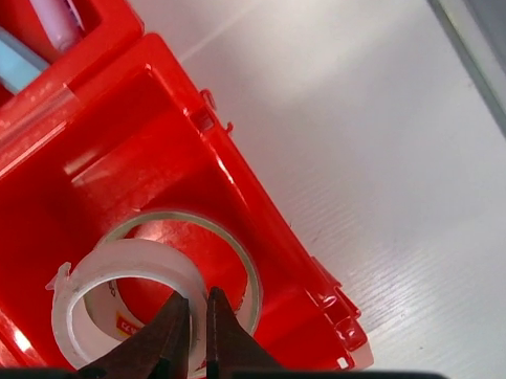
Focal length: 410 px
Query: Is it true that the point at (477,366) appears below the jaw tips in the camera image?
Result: Yes.
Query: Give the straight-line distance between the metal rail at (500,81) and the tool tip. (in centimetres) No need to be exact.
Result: Roughly 20 cm.
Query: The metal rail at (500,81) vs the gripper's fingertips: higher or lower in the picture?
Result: Higher.
